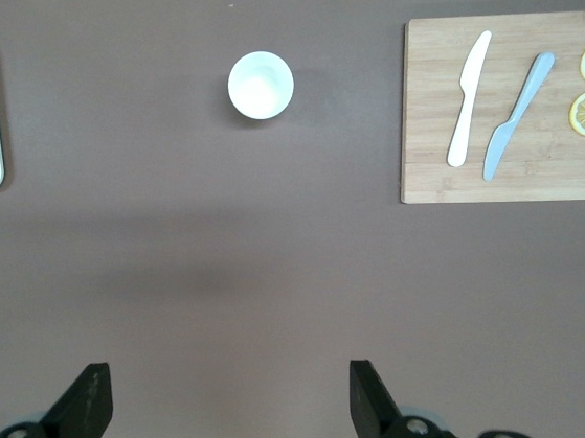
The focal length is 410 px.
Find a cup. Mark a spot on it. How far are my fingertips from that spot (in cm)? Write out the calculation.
Where the fingertips would meet: at (230, 368), depth ≈ 16.4 cm
Cup: at (260, 78), depth ≈ 48.0 cm
Forward = object depth - fingertip depth = 48.0 - 16.4 = 31.6 cm
Right of the fingertips ≈ 1.4 cm
Down from the fingertips ≈ -22.9 cm
Straight-line distance = sqrt(forward^2 + right^2 + down^2) = sqrt(31.6^2 + 1.4^2 + (-22.9)^2) = 39.1 cm
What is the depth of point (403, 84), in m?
0.529
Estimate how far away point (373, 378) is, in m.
0.130
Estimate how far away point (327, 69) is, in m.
0.536
